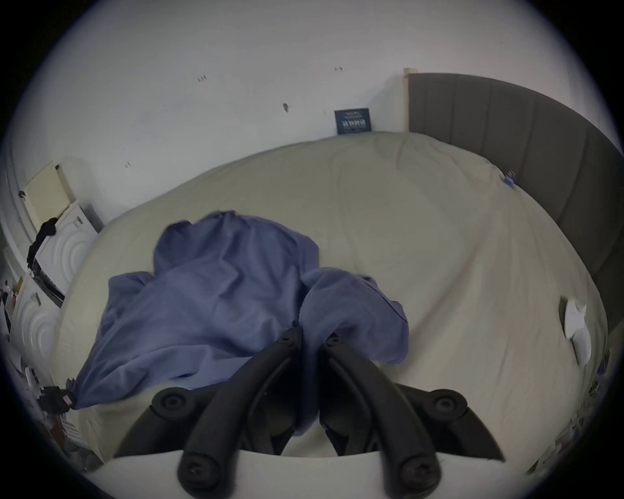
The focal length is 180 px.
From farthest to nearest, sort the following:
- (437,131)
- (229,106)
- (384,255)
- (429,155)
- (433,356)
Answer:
1. (229,106)
2. (437,131)
3. (429,155)
4. (384,255)
5. (433,356)

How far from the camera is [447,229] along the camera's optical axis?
0.236 meters

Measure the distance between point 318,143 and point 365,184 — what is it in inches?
17.52

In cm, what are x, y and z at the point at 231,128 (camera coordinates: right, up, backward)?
(-37.9, 57.4, -69.9)

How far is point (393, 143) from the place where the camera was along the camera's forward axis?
53.6 cm

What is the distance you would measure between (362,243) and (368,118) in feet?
2.762

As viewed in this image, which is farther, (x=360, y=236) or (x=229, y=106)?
(x=229, y=106)

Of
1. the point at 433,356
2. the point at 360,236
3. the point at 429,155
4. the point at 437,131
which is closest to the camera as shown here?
the point at 433,356

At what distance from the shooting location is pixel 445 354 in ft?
0.438

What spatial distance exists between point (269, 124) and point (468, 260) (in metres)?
0.901

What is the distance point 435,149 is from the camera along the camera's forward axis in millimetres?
443

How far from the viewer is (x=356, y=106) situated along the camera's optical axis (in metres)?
0.704

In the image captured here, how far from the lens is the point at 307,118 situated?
2.389 ft

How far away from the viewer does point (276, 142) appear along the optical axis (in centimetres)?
78.7

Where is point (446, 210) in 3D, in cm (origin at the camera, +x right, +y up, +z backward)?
(23.5, 7.0, -26.3)

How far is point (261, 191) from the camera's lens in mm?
427

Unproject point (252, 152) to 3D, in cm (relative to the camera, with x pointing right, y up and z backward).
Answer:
(-29.5, 47.8, -79.8)

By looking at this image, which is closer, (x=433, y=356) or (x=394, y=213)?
(x=433, y=356)

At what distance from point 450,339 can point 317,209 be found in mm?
283

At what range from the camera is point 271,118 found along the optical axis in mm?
702

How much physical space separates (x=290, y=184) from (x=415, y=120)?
0.702 m

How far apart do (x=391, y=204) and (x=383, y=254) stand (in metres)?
0.120

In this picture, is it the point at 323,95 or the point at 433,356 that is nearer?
the point at 433,356
